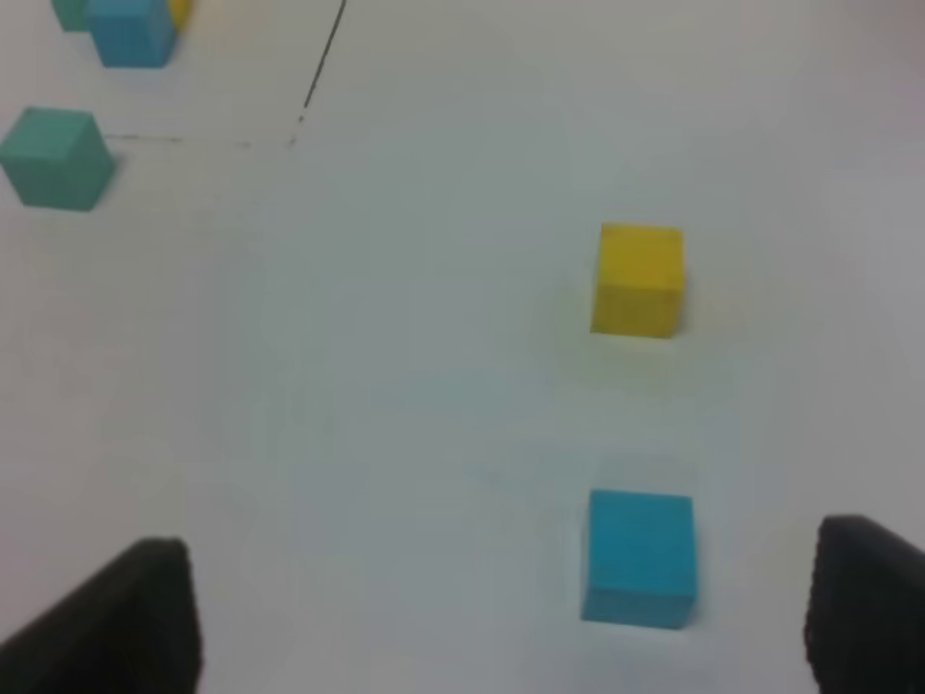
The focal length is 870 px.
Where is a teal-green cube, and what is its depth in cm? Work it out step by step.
Pixel: (55, 155)
Endpoints: (53, 207), (62, 110)
Size in the image = √((62 - 53)² + (207 - 110)²) = 97 px
True size ≈ 5.3 cm
Distance = focal length × true size / size in the image = 870 × 5.3 / 97 = 47.5 cm
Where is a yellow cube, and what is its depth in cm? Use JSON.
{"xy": [638, 279], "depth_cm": 40.8}
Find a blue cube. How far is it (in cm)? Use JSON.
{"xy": [638, 555], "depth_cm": 32.4}
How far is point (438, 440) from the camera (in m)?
0.40
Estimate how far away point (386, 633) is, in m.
0.34
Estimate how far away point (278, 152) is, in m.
0.52
